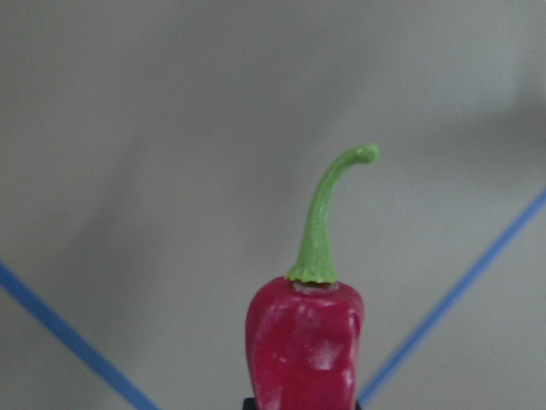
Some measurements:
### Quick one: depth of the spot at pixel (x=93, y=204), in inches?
In camera coordinates, the spot at pixel (x=93, y=204) has a depth of 9.2 in.

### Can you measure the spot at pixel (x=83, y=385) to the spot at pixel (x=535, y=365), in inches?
Taking depth into account, the spot at pixel (x=83, y=385) and the spot at pixel (x=535, y=365) are 13.5 in apart.

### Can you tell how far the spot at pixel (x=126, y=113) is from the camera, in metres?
The spot at pixel (x=126, y=113) has a depth from the camera of 0.234 m.

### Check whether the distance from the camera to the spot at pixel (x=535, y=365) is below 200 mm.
no

